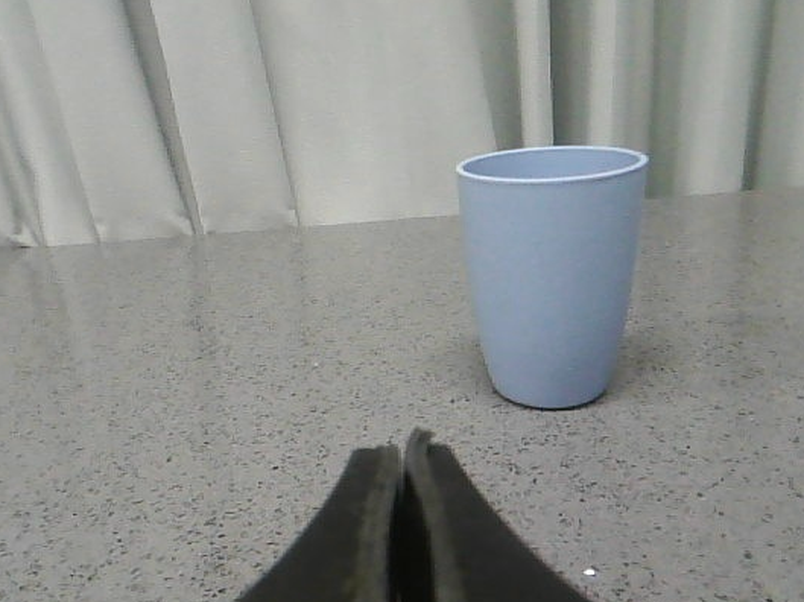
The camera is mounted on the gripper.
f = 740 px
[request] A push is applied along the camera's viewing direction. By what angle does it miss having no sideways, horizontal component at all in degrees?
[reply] 70°
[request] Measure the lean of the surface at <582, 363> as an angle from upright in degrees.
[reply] 10°
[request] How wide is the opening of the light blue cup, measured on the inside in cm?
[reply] 7.5 cm
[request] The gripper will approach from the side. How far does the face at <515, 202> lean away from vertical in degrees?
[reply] 3°
